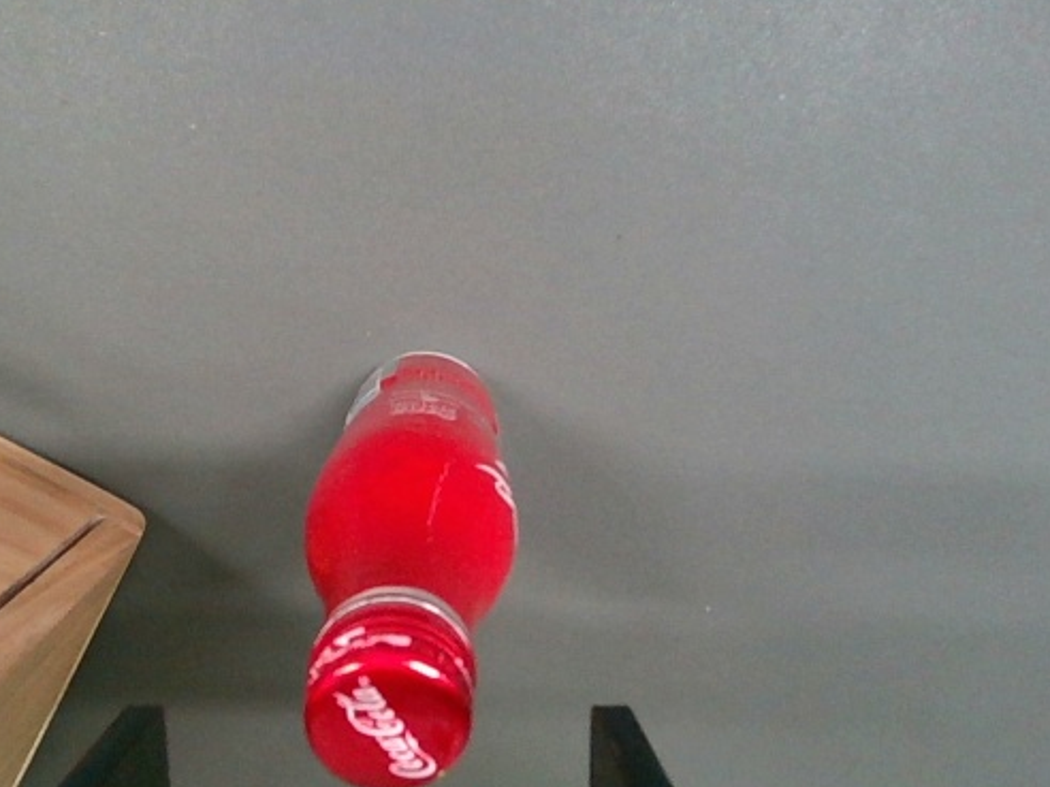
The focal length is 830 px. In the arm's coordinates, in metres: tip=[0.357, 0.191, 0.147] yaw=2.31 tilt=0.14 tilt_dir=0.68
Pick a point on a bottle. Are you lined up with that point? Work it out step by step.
Bottle: at (412, 521)
Spot straight below the gripper: (398, 477)
Error right in the picture ≈ 0.008 m
Error up in the picture ≈ 0.032 m (measured parallel to the ground, though from here the point appears below the landing spot)
Picture right, in the arm's axes = (cos(yaw), sin(yaw)) = (cos(2.31), sin(2.31)) = (-0.674, 0.739)
Picture up, in the arm's axes = (-sin(yaw), cos(yaw)) = (-0.739, -0.674)
Move = error right * picture right + error up * picture up = 0.008 * (-0.674, 0.739) + 0.032 * (-0.739, -0.674) = (-0.029, -0.016) m
New position = tip + move = (0.357, 0.191) + (-0.029, -0.016) = (0.328, 0.175) m
Distance to move = sqrt((-0.029)^2 + (-0.016)^2) = 0.033 m
Lined up (within 0.02 m)? 0.033 >= 0.02, so no
